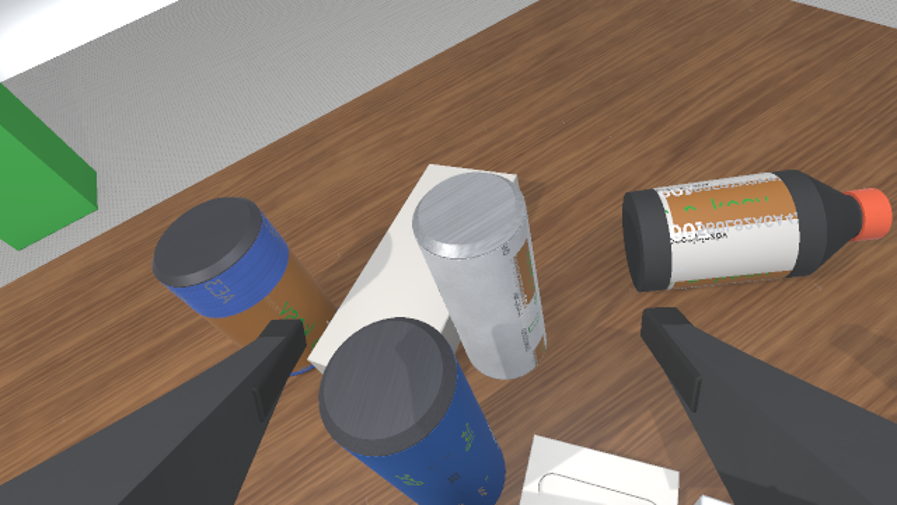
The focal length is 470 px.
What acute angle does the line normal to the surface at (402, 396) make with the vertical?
roughly 0 degrees
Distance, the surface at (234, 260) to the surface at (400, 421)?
roughly 6 inches
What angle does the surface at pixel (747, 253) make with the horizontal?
roughly 64 degrees
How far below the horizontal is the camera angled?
roughly 49 degrees
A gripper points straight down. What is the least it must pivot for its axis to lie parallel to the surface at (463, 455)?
roughly 0 degrees
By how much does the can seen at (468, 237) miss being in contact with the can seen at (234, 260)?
roughly 4 inches
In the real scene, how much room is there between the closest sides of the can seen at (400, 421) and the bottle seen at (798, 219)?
roughly 5 inches
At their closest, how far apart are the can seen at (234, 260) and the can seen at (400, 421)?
roughly 4 inches
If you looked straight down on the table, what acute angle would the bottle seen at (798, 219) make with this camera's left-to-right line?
roughly 2 degrees
